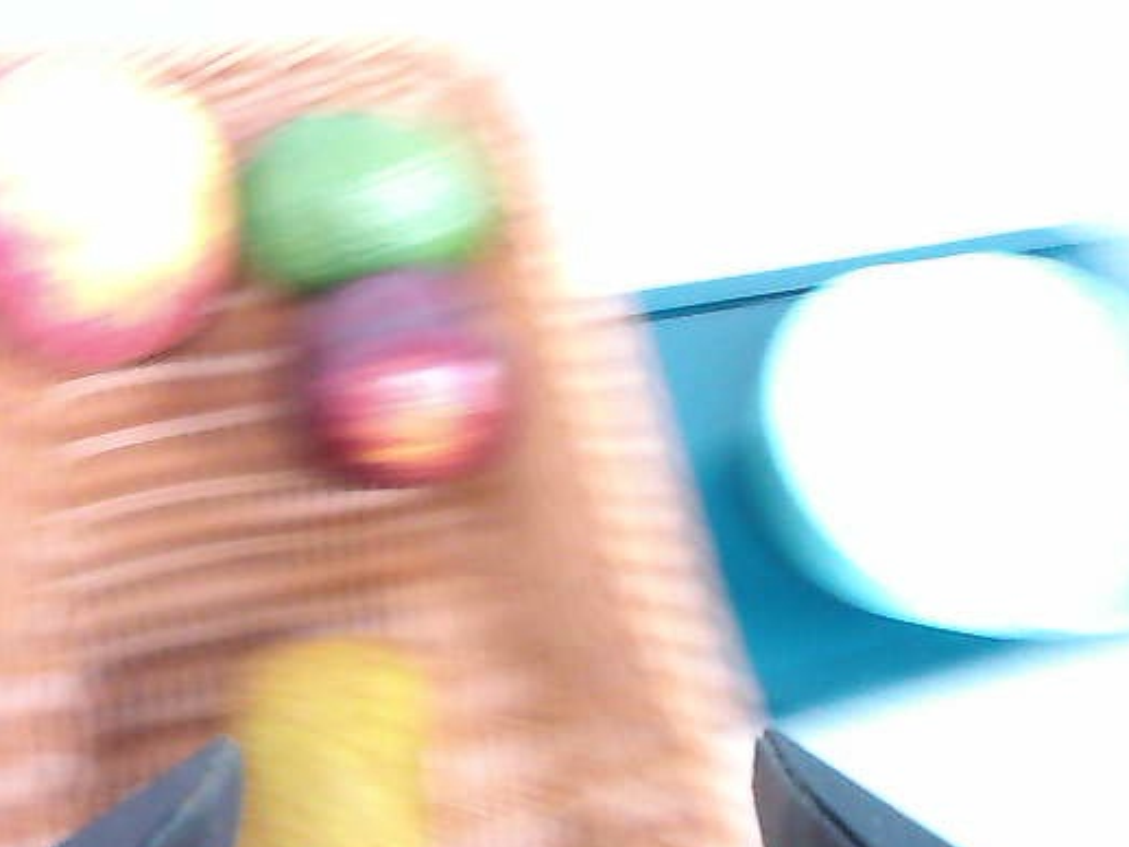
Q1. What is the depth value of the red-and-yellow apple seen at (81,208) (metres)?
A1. About 0.249 m.

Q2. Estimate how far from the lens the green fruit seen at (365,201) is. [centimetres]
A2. About 27.8 cm.

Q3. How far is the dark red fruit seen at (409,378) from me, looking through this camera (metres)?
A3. About 0.257 m.

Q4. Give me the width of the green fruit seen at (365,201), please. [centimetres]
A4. About 4.7 cm.

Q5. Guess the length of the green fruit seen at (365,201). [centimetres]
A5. About 7.0 cm.

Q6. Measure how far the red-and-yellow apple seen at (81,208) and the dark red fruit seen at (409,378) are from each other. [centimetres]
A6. About 9.1 cm.

